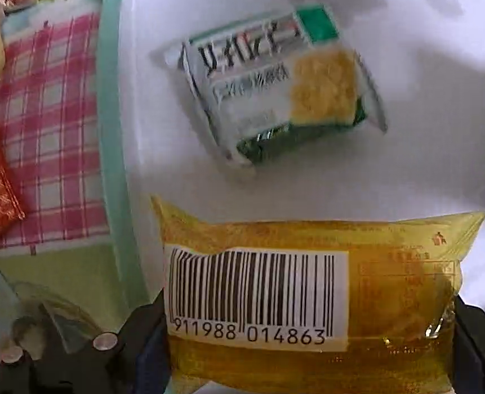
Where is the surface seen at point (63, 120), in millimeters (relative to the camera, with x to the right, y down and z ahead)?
(-92, -36, 156)

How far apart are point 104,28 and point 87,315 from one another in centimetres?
12.9

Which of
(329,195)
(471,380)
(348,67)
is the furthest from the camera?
(329,195)

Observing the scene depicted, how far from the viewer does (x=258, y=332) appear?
8.1cm

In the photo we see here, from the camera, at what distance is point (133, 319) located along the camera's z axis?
90 mm

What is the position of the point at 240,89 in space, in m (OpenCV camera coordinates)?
(-0.002, -0.039, 0.123)

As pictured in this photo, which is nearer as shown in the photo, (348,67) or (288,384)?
(288,384)

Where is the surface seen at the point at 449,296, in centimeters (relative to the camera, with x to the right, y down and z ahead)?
(5.3, 2.7, 7.7)

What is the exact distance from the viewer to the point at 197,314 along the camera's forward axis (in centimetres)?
8.6

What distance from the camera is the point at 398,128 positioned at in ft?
0.48

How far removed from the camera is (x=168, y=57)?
155 mm

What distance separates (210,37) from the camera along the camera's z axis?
0.415 feet

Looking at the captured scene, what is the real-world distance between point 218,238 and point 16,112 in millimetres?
148

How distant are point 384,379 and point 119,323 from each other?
0.371 ft

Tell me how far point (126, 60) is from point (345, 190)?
0.12 m

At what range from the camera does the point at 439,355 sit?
74 millimetres

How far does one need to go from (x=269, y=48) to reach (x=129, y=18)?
0.09 meters

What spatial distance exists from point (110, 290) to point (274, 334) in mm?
93

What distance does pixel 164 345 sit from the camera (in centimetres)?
8.7

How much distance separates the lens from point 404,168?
0.14 metres

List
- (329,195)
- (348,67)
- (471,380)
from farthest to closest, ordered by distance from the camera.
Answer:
(329,195), (348,67), (471,380)

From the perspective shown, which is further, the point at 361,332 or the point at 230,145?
the point at 230,145
